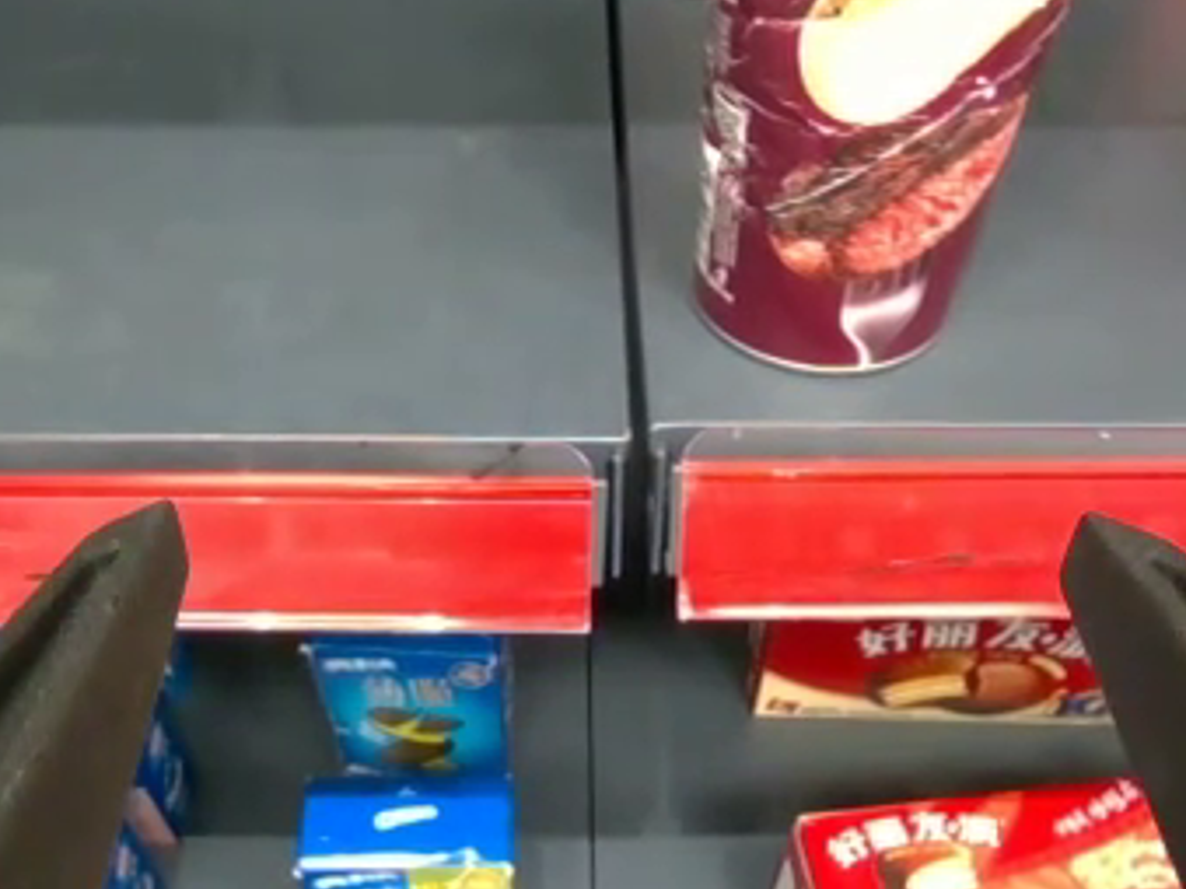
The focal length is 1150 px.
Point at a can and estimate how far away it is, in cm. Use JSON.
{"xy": [879, 50], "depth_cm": 23.1}
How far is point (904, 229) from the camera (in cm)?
25.9
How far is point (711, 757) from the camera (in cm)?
59.5
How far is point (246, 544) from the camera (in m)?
0.29
